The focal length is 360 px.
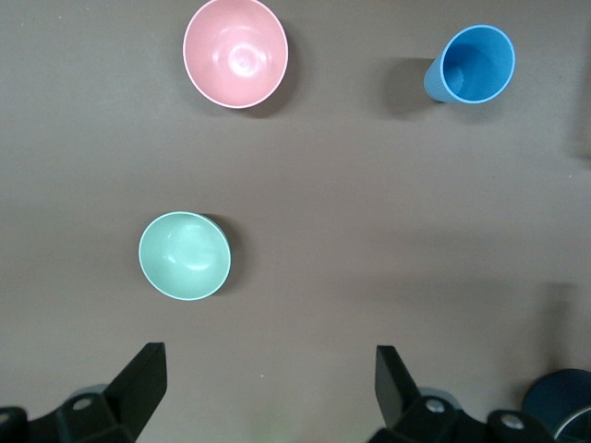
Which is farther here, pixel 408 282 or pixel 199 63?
pixel 408 282

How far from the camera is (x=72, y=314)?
23.88 inches

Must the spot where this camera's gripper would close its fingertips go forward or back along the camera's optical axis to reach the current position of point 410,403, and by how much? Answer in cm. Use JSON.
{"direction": "back", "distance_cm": 5.3}

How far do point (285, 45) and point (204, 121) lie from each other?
0.16 m

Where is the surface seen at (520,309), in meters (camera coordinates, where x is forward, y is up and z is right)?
(0.571, -0.140, 0.359)

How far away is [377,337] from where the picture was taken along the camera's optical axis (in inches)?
23.28

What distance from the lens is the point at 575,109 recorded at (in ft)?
1.66

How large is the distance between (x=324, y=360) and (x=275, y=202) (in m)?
0.28

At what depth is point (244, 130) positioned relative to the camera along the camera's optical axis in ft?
1.74

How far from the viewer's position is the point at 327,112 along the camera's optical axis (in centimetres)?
52.0

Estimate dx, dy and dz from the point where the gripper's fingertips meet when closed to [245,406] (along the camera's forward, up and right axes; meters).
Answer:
(0.468, -0.267, -0.083)

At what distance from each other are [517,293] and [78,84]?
74.7cm

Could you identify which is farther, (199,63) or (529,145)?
(529,145)

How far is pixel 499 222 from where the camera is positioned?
543 mm

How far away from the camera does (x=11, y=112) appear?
53.7cm

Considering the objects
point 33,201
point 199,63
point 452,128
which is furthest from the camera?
point 33,201

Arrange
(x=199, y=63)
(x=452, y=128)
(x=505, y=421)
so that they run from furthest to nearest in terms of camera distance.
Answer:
(x=452, y=128) → (x=199, y=63) → (x=505, y=421)

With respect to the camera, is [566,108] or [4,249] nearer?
[566,108]

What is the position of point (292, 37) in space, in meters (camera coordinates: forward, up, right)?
(0.500, 0.261, -0.008)

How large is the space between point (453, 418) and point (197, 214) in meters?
0.48

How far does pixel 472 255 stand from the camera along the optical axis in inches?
21.88

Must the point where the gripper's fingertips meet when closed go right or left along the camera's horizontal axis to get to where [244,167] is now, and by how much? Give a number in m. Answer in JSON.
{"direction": "left", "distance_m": 0.070}

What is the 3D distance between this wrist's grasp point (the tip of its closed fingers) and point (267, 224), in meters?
0.40

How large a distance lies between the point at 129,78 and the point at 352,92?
12.85 inches

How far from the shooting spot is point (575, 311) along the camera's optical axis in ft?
1.86

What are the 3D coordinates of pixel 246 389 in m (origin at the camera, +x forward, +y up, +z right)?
(0.624, -0.291, -0.091)

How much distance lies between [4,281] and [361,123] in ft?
2.11
